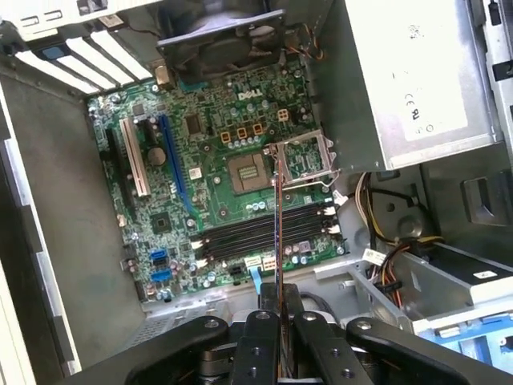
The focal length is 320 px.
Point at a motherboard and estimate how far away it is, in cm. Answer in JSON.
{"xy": [189, 152], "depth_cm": 35.6}
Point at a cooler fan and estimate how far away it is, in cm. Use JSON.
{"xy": [221, 38], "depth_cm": 22.8}
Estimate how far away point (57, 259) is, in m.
0.26
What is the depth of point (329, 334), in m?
0.10
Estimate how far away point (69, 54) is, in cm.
23.1
